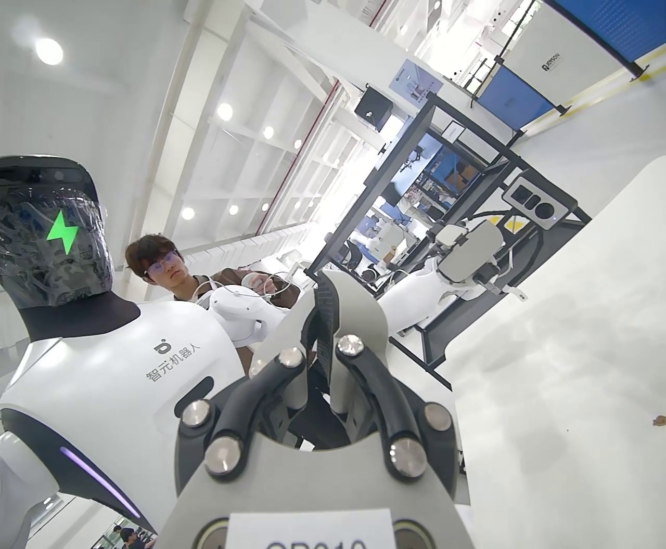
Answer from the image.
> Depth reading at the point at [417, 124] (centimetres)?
~84.1 cm
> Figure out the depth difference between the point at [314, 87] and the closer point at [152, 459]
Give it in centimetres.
~372.2 cm
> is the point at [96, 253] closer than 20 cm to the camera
No
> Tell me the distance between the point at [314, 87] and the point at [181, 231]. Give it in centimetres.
~312.9 cm
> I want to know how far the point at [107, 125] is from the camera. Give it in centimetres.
~225.8 cm
